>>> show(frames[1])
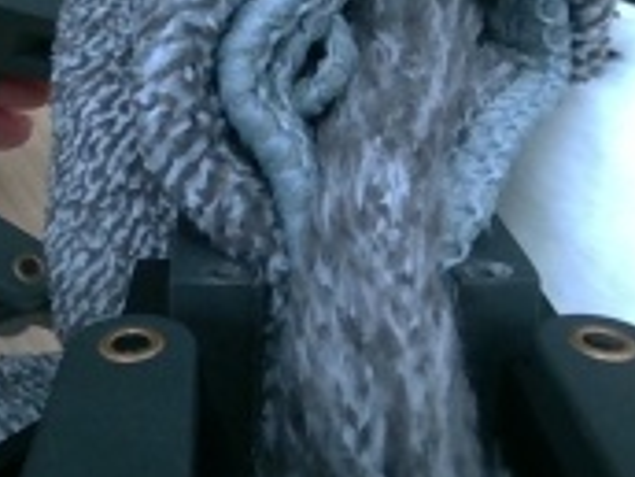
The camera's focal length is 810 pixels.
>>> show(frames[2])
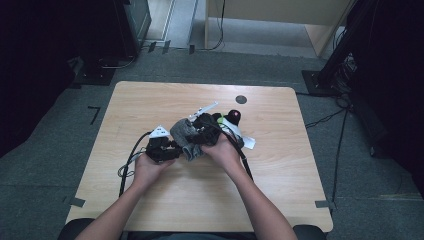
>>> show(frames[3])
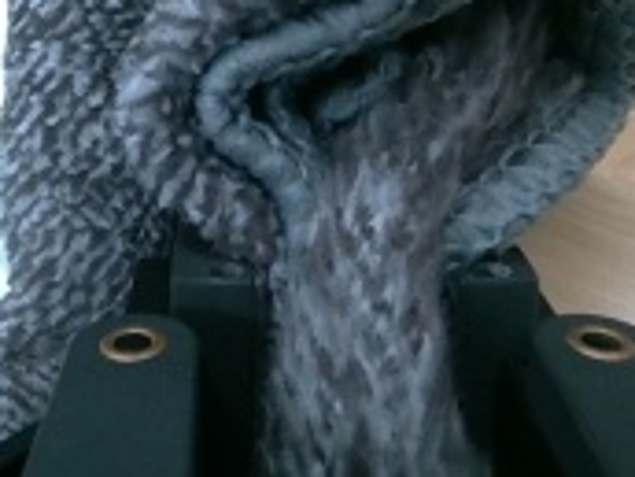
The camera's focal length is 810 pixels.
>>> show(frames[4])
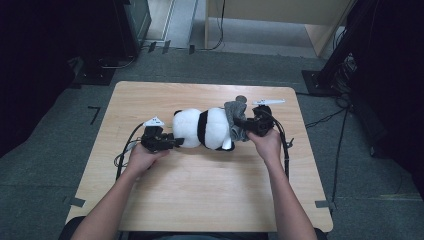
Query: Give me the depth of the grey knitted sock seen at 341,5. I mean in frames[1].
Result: 8.2 cm.
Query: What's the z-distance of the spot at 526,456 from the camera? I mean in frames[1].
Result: 7.5 cm.
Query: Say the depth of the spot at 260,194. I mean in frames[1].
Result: 8.1 cm.
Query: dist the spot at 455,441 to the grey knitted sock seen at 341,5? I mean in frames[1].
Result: 4.4 cm.
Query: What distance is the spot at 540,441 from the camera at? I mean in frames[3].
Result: 7.4 cm.
